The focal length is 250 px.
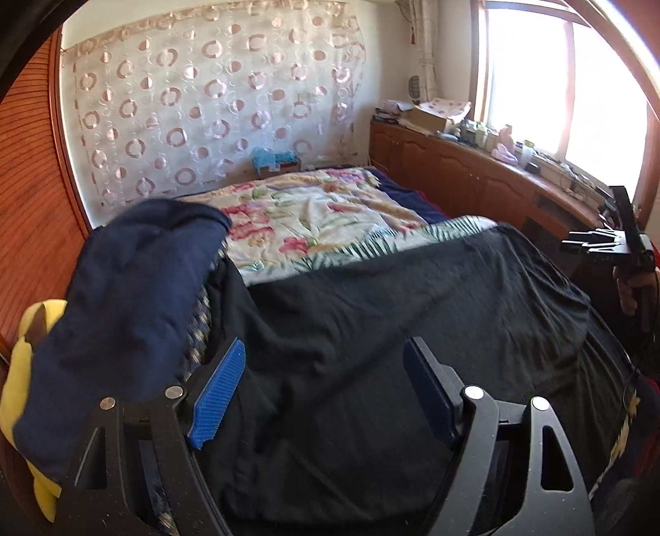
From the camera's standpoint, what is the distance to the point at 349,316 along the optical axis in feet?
0.799

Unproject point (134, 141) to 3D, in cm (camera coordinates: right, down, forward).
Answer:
(-126.3, -91.1, 117.3)

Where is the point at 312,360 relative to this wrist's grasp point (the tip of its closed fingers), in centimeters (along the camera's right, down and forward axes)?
(-0.9, 3.4, 7.1)

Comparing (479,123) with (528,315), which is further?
(479,123)

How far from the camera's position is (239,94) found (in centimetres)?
131.0

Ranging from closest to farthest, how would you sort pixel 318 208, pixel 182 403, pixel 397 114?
1. pixel 182 403
2. pixel 318 208
3. pixel 397 114

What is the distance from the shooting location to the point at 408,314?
247mm

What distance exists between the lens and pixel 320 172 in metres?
1.211

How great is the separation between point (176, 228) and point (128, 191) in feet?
5.929

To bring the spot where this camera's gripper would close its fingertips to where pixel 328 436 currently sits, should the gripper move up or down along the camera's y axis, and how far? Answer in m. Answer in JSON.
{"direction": "down", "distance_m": 0.079}

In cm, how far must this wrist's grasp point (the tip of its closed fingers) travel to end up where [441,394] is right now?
7.1

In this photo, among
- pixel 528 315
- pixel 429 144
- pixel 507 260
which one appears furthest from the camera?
pixel 429 144

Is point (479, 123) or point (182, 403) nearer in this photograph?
point (182, 403)

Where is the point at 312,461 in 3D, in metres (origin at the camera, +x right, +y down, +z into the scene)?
(-0.008, 0.126, 0.141)

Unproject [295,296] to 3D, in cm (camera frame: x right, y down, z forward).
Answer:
(-2.8, 1.9, 25.6)

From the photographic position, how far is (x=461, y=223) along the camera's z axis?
0.393 meters

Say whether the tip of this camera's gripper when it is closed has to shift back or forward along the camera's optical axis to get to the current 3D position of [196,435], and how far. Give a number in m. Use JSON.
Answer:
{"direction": "back", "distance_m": 0.072}

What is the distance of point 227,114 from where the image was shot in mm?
1371

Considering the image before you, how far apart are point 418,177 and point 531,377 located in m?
1.655

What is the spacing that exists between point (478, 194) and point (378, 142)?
972mm

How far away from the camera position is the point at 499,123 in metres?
1.191

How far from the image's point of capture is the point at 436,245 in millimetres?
338

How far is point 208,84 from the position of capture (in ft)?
3.850

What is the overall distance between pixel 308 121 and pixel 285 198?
39.70 inches

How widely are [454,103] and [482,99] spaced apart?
0.218 metres

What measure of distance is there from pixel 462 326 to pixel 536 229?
1.362 m

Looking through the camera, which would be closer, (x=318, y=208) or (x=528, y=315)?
(x=528, y=315)
